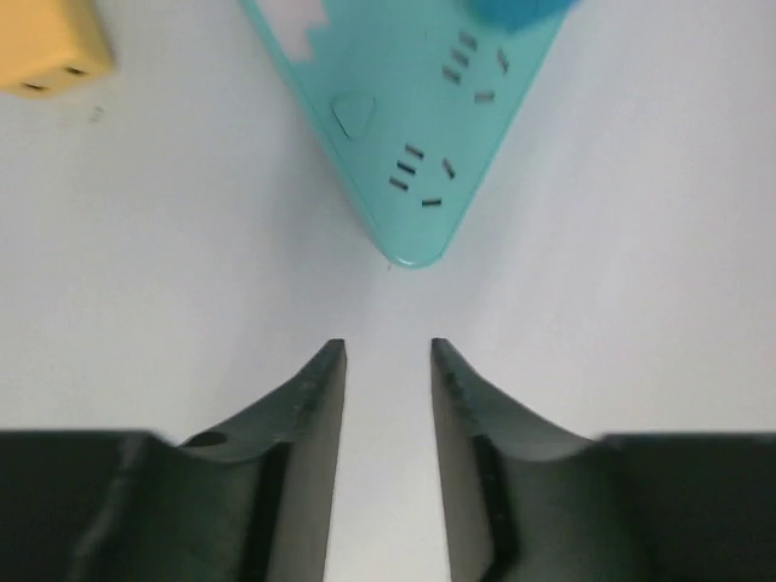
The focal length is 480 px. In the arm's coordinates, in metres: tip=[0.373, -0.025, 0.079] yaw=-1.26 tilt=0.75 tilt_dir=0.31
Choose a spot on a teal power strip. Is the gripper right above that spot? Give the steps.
Teal power strip: pixel (412, 121)
Spot straight below the gripper: (388, 316)
Offset right in the picture ~ 0.011 m
Offset up in the picture ~ 0.080 m
Picture right, in the arm's axes = (cos(yaw), sin(yaw)) = (cos(-1.26), sin(-1.26)) = (0.306, -0.952)
Picture up, in the arm's axes = (-sin(yaw), cos(yaw)) = (0.952, 0.306)
Move = offset right * picture right + offset up * picture up = 0.011 * (0.306, -0.952) + 0.080 * (0.952, 0.306) = (0.080, 0.014) m
Goal = tip + move = (0.373, -0.025) + (0.080, 0.014) = (0.453, -0.011) m
Length of the move = sqrt(0.080**2 + 0.014**2) = 0.081 m
Lined up (within 0.02 m)? 0.081 >= 0.02, so no
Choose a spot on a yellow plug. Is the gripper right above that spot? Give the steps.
Yellow plug: pixel (49, 49)
Spot straight below the gripper: (388, 316)
Offset right in the picture ~ -0.123 m
Offset up in the picture ~ 0.105 m
Picture right, in the arm's axes = (cos(yaw), sin(yaw)) = (cos(-1.26), sin(-1.26)) = (0.306, -0.952)
Picture up, in the arm's axes = (-sin(yaw), cos(yaw)) = (0.952, 0.306)
Move = offset right * picture right + offset up * picture up = -0.123 * (0.306, -0.952) + 0.105 * (0.952, 0.306) = (0.062, 0.149) m
Goal = tip + move = (0.373, -0.025) + (0.062, 0.149) = (0.435, 0.124) m
Length of the move = sqrt(0.062**2 + 0.149**2) = 0.161 m
Lined up (within 0.02 m)? 0.161 >= 0.02, so no
